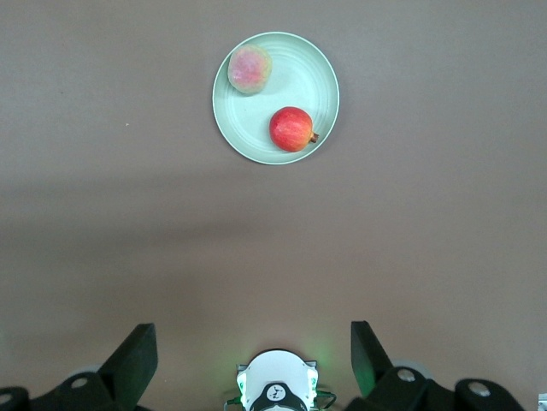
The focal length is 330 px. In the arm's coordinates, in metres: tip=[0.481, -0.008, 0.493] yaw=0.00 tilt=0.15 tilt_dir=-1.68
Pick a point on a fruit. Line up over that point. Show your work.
Fruit: pixel (291, 126)
Spot straight below the gripper: (271, 170)
Offset right in the image ~ 0.036 m
Offset up in the image ~ 0.084 m
Image right, in the arm's axes = (cos(yaw), sin(yaw)) = (cos(0.00), sin(0.00)) = (1.000, 0.000)
Image up, in the arm's axes = (-sin(yaw), cos(yaw)) = (0.000, 1.000)
Move = offset right * image right + offset up * image up = 0.036 * (1.000, 0.000) + 0.084 * (0.000, 1.000) = (0.036, 0.084) m
Target = tip + move = (0.481, -0.008) + (0.036, 0.084) = (0.517, 0.076) m
Distance to move = sqrt(0.036**2 + 0.084**2) = 0.091 m
Already lined up (within 0.02 m)? 0.091 >= 0.02, so no
